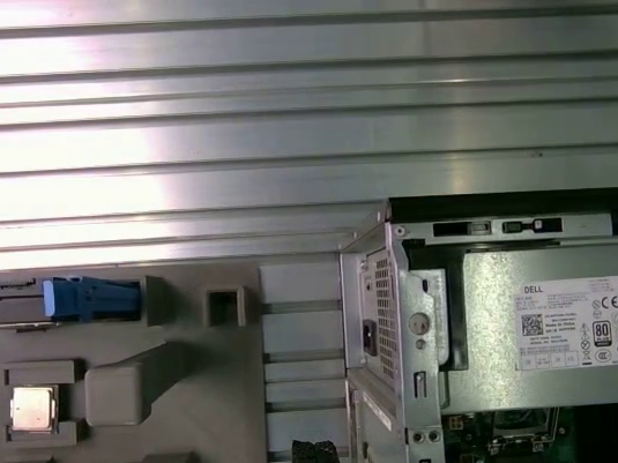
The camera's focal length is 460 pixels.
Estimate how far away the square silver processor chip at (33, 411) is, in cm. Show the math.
True size ≈ 3.3 cm
Opposite edges: (33, 387), (33, 431)
Apparent size = 431 - 387 = 44 px
Distance from the camera = focal length · true size / apparent size = 460 · 3.3 / 44 = 34.5 cm
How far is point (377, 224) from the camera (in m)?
0.23
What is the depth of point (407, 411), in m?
0.20
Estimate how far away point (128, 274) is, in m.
0.36
